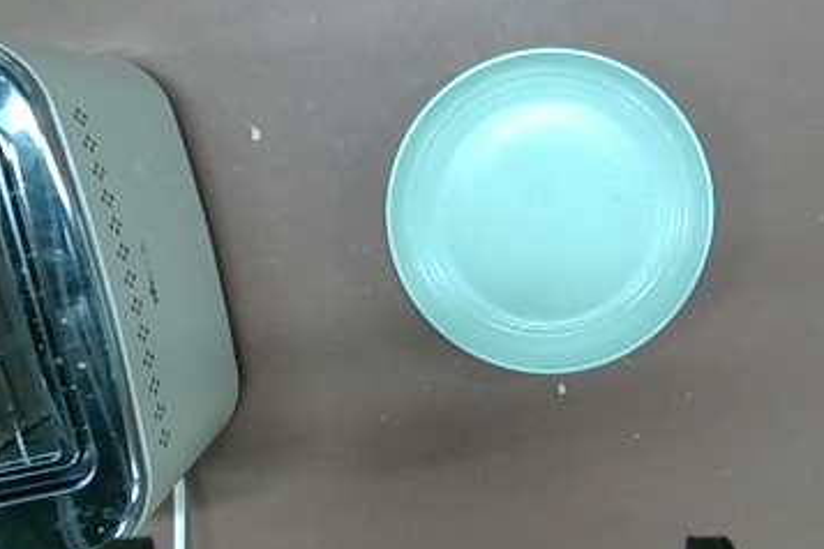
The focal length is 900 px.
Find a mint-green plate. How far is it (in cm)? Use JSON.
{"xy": [552, 190], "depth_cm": 55.7}
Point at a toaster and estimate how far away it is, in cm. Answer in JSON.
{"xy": [24, 183], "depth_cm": 38.0}
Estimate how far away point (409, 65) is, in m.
0.555
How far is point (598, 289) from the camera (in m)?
0.562
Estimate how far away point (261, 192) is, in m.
0.563
